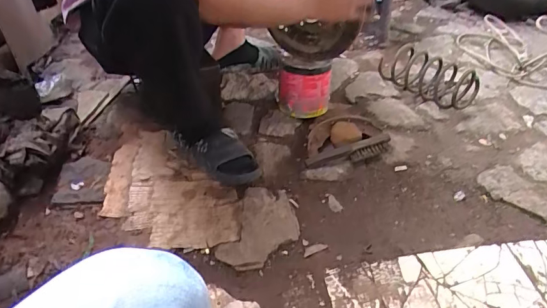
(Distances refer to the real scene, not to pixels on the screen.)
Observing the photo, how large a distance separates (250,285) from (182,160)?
1.182 feet

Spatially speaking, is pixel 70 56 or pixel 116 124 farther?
pixel 70 56

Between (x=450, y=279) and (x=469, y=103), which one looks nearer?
(x=450, y=279)

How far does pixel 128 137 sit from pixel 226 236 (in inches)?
15.67

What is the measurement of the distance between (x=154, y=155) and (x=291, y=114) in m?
0.397

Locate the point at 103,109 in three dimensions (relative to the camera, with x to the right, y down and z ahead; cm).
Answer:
(-47.8, -12.5, 115.5)

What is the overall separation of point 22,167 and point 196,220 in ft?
1.216

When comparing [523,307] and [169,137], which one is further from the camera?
[169,137]

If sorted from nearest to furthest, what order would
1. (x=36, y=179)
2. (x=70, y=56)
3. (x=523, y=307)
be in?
(x=523, y=307) < (x=36, y=179) < (x=70, y=56)

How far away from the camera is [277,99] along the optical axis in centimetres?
122.9

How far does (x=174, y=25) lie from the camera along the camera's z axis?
2.158 ft

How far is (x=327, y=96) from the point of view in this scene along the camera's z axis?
1168mm

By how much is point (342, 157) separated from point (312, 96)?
212 millimetres

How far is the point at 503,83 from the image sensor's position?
4.299 feet

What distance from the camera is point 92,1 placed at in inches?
28.79

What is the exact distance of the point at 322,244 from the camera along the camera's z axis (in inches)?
33.99

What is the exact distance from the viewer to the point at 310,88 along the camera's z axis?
3.648 ft

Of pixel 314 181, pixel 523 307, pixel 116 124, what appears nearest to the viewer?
pixel 523 307

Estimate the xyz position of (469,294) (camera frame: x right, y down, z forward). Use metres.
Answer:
(0.367, 0.264, 0.772)

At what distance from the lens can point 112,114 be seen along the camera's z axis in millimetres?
1137

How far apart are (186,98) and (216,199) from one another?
28.5cm

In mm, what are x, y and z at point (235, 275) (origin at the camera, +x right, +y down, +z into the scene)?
(-74, 235, 800)

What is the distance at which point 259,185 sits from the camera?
0.983m
